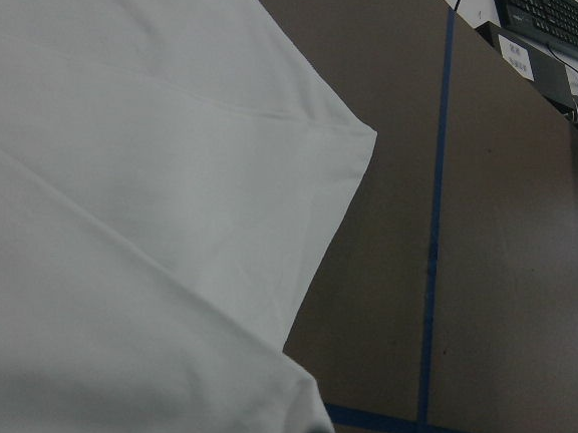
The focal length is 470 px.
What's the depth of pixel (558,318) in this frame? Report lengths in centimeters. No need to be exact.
Maybe 47 centimeters.

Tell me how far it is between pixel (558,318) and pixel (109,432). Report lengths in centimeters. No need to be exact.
Roughly 44 centimeters.

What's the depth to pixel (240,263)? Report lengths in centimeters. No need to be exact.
Estimated at 25 centimeters.

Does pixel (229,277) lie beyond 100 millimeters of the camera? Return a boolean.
True

